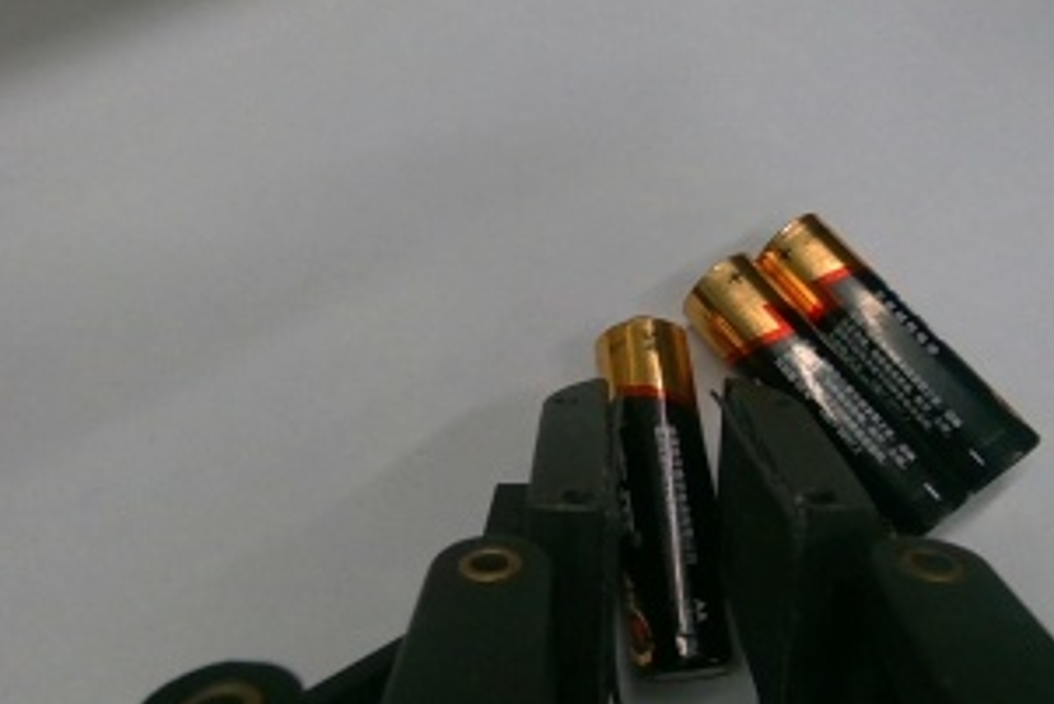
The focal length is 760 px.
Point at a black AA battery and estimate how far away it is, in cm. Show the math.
Location: (915, 376)
Opposite edges: (774, 237), (1005, 467)
Apparent span = √((1005 - 774)² + (467 - 237)²) = 326 px
Actual span ≈ 4.9 cm
Depth = focal length × actual span / apparent span = 760 × 4.9 / 326 = 11.4 cm
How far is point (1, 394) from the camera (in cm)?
11.4
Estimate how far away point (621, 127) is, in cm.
14.4
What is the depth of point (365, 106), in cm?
14.2
